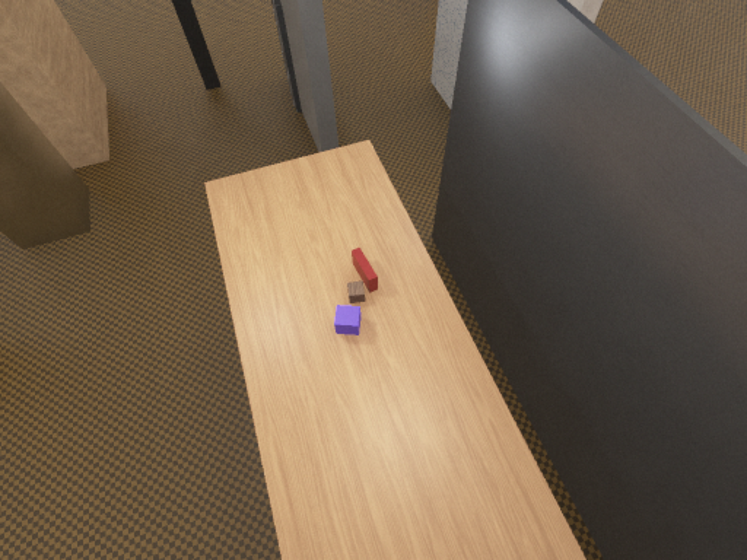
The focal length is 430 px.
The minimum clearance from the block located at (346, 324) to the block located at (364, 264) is 7.4 cm.
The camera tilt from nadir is 31°.
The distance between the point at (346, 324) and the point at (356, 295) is 9.5 cm.
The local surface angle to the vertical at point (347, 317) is 88°.
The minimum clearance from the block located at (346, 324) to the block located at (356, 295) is 3.5 cm.
